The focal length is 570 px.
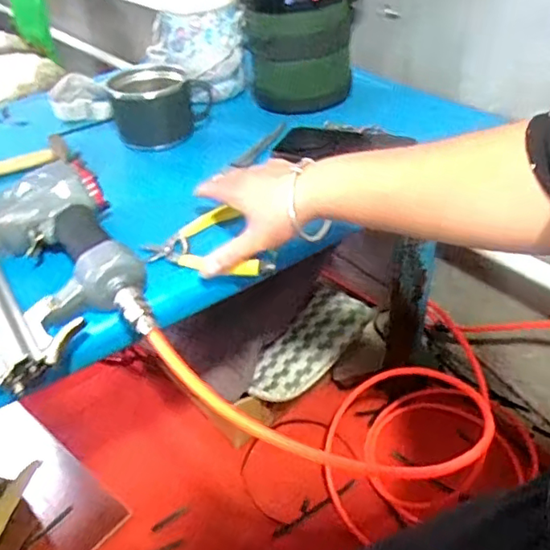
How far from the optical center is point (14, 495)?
2.610 ft

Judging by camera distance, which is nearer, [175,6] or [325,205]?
[325,205]

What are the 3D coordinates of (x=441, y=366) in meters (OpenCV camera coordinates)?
(0.321, 0.176, 1.098)

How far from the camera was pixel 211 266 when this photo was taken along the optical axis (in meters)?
0.503

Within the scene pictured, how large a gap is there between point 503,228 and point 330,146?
18.32 inches

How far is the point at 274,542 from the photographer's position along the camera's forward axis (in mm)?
840

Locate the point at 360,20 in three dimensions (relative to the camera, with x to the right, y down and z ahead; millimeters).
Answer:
(137, -408, 915)

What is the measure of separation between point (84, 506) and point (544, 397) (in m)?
0.770

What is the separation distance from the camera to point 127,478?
95.1cm

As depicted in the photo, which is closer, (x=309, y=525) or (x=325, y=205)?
(x=325, y=205)

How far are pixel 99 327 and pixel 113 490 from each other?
0.547 m

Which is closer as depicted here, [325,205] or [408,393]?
[325,205]

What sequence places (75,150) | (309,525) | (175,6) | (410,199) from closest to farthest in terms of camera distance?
(410,199) → (75,150) → (309,525) → (175,6)

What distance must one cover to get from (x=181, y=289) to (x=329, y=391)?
58.5 centimetres

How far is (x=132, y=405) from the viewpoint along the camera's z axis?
3.492 ft

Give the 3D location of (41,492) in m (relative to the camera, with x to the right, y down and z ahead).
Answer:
(-0.386, 0.359, 0.942)

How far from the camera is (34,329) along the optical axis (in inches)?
17.60

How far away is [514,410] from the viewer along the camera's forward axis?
1.001 m

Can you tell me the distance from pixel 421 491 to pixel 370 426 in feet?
0.487

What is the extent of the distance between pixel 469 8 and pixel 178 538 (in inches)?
34.80

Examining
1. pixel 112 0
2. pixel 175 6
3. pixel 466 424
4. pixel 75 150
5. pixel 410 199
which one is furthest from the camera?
pixel 112 0

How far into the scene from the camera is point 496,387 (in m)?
1.021

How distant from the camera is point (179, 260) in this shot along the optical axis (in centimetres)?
54.4
